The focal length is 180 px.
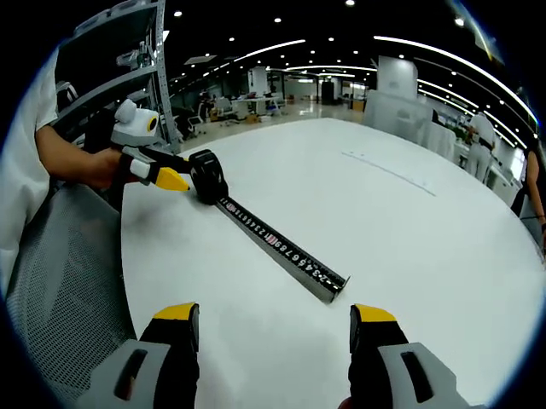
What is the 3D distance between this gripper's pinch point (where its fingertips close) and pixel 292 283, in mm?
57

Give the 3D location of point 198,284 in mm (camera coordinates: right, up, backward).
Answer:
(-87, -77, -180)

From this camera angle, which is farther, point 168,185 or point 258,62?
point 258,62

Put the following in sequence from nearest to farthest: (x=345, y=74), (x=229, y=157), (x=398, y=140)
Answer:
(x=229, y=157), (x=398, y=140), (x=345, y=74)

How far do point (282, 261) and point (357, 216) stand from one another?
0.138 metres

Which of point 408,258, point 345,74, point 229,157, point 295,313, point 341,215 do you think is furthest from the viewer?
point 345,74

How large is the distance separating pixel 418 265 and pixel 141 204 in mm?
527

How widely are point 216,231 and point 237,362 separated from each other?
0.173 meters

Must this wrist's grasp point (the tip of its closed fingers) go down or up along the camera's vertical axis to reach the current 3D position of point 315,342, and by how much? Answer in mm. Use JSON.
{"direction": "down", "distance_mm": 52}

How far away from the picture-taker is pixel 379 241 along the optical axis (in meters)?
0.213

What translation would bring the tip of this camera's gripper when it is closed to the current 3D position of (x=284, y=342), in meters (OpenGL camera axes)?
(0.004, -0.051, -0.007)

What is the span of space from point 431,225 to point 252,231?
297mm

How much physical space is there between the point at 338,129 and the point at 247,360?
2.497ft

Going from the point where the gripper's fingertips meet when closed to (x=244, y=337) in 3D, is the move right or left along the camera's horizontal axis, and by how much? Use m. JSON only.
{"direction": "left", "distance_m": 0.033}

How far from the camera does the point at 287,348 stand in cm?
12.7

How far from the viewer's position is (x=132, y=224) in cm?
27.5

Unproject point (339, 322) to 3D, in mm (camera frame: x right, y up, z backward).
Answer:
(60, -101, -143)

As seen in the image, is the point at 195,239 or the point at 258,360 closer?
the point at 258,360

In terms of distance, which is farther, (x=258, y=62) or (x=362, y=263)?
(x=258, y=62)

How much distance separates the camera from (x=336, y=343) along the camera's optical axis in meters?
0.127

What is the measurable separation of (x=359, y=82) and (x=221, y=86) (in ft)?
14.763

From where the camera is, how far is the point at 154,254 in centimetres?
21.2

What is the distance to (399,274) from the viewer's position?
0.172 metres

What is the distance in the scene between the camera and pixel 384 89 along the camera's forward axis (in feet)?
9.686

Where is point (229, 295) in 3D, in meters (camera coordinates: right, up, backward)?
(-0.049, -0.083, -0.171)

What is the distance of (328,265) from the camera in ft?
0.635

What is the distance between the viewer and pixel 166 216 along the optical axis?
0.275m
